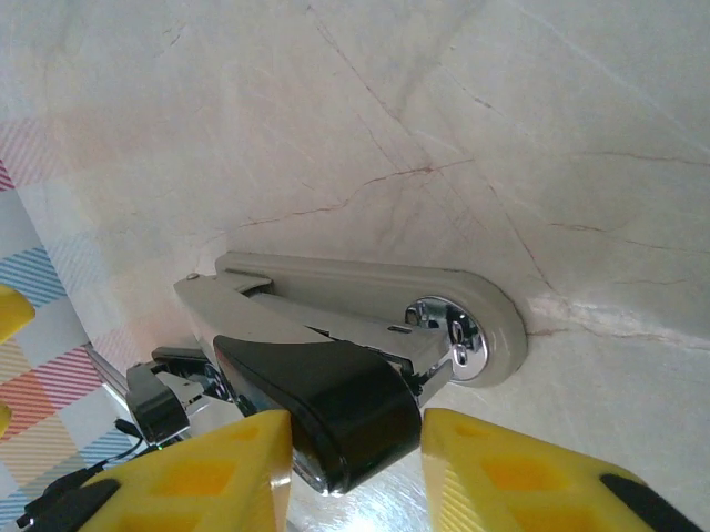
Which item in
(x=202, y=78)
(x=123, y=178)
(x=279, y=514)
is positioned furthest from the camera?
(x=123, y=178)

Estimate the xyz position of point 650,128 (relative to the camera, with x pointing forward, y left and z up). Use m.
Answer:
(0.082, -0.057, 0.026)

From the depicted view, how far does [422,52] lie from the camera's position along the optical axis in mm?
107

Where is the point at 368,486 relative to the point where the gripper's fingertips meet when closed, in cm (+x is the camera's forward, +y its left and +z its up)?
(12.9, -0.8, -7.7)

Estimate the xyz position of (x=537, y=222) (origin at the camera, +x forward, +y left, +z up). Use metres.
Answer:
(0.104, -0.045, 0.011)

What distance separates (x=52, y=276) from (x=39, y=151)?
0.345m

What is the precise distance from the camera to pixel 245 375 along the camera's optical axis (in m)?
0.111

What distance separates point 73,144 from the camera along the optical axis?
1.044ft

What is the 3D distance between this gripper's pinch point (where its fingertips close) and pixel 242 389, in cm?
4.1

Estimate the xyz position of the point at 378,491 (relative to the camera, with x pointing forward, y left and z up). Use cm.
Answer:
(21.7, -1.4, -11.2)

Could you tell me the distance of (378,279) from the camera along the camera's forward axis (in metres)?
0.144

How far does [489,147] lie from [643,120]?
3.2 cm

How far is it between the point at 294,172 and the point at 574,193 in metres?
0.096

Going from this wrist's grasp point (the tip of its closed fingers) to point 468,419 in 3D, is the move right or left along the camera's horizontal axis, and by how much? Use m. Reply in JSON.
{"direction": "right", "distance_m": 0.021}

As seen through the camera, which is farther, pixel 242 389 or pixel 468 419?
pixel 242 389

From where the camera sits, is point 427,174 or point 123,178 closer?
point 427,174

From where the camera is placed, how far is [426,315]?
13.2cm

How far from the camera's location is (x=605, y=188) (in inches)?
3.59

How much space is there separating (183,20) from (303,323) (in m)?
0.125

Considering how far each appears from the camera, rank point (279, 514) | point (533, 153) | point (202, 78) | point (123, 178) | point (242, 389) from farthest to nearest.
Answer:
1. point (123, 178)
2. point (202, 78)
3. point (242, 389)
4. point (533, 153)
5. point (279, 514)

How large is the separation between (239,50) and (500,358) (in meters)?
0.134

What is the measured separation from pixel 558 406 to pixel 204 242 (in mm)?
185

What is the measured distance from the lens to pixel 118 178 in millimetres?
285

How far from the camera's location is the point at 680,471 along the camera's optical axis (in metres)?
0.105

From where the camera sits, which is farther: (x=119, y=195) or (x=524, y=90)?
(x=119, y=195)

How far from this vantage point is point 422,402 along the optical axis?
0.121 meters

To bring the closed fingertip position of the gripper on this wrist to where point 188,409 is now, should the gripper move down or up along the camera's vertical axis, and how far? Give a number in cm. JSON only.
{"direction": "down", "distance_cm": 5.2}
